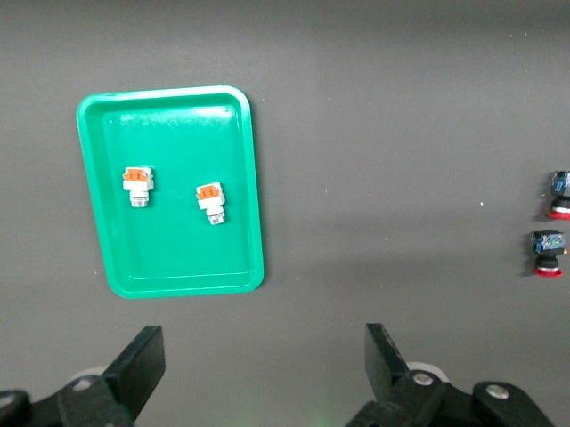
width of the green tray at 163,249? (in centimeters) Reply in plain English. About 26.5 centimeters across.
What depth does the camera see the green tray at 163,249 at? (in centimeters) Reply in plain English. It's 59.3 centimeters away.
